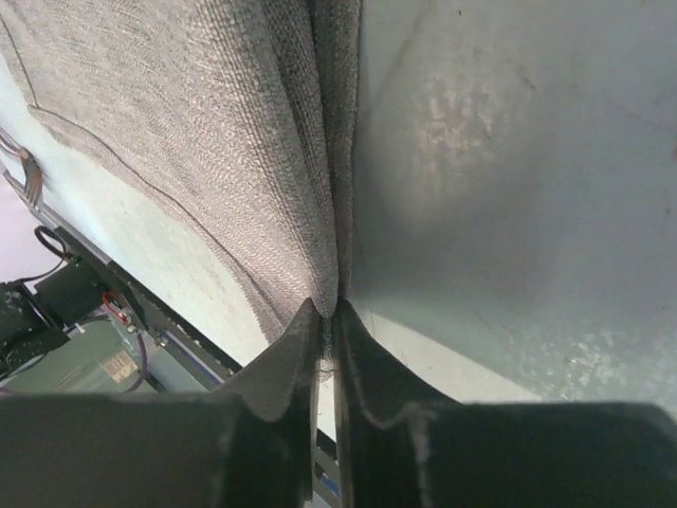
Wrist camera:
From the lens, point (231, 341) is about 310 millimeters away.
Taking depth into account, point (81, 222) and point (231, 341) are 251 millimeters apart.
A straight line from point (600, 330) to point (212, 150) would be 110 millimeters long.
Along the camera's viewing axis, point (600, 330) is 91 millimeters out.
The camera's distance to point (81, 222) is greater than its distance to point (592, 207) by 376 millimeters.
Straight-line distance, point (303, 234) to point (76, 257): 510 millimeters.
